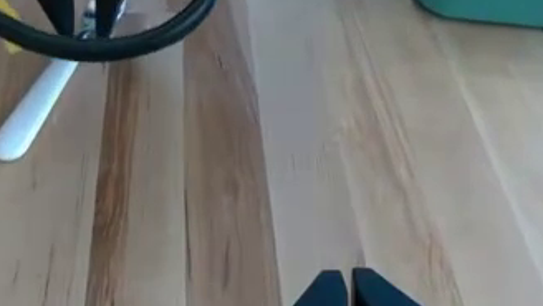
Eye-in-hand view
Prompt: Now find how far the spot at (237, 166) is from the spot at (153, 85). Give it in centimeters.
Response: 7.9

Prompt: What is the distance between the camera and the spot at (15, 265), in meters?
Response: 0.247

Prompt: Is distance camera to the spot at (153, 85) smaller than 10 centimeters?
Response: no

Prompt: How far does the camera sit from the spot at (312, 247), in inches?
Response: 10.5

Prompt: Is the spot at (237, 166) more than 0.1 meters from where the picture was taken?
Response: yes

